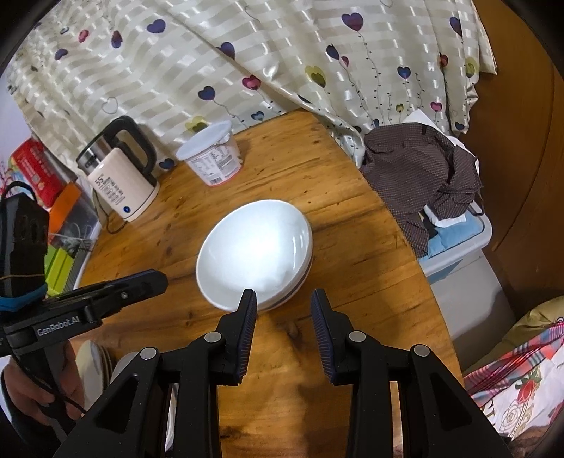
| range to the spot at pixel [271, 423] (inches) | 5.5 |
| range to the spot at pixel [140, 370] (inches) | 2.1 |
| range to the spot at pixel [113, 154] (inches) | 14.4 |
